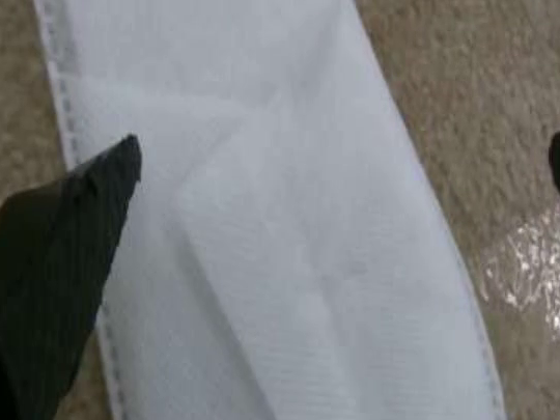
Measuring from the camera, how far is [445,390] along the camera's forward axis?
16.7cm

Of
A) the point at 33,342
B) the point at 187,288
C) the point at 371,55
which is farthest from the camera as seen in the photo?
the point at 371,55

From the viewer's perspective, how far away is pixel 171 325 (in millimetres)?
140

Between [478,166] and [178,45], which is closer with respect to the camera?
[178,45]

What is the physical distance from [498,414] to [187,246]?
115 millimetres

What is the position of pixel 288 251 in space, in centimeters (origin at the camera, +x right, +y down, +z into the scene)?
(0.3, 0.9, 15.4)

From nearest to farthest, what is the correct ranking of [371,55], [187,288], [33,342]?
[33,342], [187,288], [371,55]

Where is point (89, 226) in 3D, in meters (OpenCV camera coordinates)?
(-0.035, 0.002, 0.095)

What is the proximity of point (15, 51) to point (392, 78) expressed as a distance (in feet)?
0.39

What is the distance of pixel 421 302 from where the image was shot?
0.549 feet

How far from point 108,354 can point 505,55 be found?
0.18m

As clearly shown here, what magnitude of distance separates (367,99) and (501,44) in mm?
77

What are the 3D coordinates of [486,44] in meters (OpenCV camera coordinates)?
(0.087, -0.052, 0.203)

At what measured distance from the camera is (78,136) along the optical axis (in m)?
0.14

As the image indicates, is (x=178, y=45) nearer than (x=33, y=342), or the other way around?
(x=33, y=342)

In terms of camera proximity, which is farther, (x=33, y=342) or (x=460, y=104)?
(x=460, y=104)

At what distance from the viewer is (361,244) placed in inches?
6.39

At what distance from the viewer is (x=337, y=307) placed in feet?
0.52

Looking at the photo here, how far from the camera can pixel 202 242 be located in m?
0.14

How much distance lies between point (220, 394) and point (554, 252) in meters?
0.14

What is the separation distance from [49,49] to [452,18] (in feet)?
0.48

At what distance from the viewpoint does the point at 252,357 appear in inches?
5.80

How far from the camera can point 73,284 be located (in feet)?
0.29
